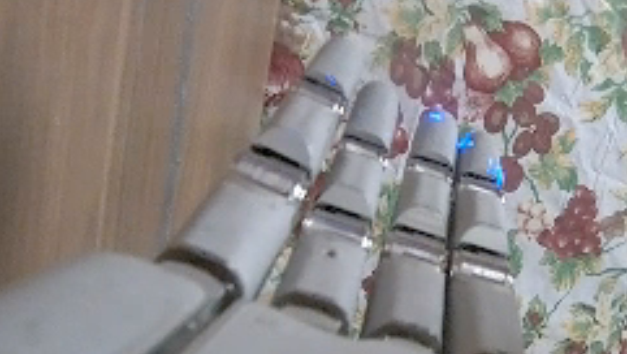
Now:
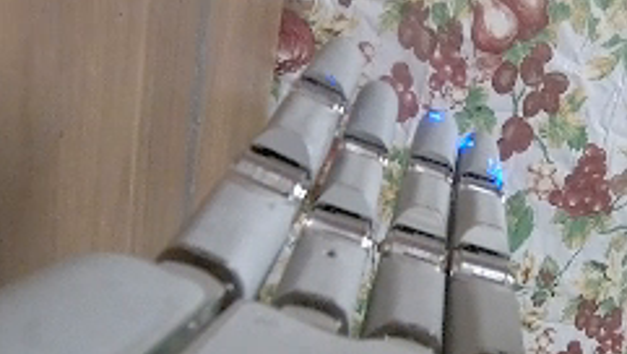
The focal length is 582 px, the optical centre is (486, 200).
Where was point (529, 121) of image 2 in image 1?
[519, 160]
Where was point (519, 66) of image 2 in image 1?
[510, 106]
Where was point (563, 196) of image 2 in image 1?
[552, 237]
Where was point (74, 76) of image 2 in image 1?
[36, 128]
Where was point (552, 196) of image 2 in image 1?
[542, 237]
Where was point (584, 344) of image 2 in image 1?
out of view
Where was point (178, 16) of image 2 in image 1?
[157, 58]
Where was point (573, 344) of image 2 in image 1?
out of view
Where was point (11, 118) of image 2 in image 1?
out of view
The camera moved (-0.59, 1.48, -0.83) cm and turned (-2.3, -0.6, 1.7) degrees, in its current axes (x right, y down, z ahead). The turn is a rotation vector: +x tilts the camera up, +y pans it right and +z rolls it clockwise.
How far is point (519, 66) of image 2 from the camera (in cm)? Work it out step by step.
In image 1: (510, 106)
Lens distortion: small, but non-square pixels can throw off triangulation
Estimated depth ≈ 65.1 cm
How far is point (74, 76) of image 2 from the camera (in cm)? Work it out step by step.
In image 1: (36, 128)
Lens distortion: small, but non-square pixels can throw off triangulation
Estimated depth ≈ 21.7 cm
